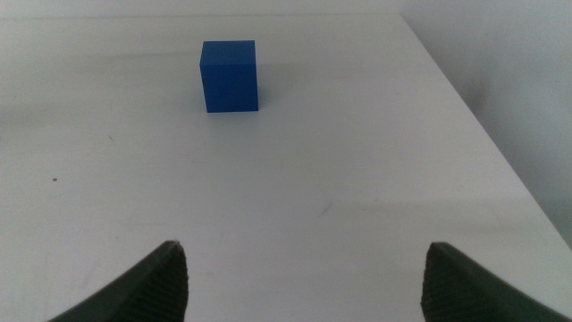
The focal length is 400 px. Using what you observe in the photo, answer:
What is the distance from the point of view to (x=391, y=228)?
0.28 metres

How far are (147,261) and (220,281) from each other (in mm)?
153

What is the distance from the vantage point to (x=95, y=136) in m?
0.36

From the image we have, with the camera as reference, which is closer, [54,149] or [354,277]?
[354,277]

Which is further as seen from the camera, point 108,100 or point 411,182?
point 108,100

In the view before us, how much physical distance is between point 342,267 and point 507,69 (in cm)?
44.6

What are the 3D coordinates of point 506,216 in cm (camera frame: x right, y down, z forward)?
(15.9, 3.8, 28.6)

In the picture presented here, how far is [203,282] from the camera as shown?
0.24 meters

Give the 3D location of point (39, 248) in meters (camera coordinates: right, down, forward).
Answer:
(-0.158, 0.056, 0.266)

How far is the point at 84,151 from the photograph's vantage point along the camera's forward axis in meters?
0.35

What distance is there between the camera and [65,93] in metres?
0.42

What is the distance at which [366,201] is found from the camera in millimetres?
299

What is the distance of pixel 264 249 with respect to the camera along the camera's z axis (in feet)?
0.87

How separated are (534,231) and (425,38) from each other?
424 mm

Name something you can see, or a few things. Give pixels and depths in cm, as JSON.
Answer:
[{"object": "blue cube", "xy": [231, 76], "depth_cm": 37.1}]

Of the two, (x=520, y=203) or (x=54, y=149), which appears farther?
(x=54, y=149)

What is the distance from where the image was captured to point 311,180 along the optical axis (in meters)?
0.32

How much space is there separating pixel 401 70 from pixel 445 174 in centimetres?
18.2
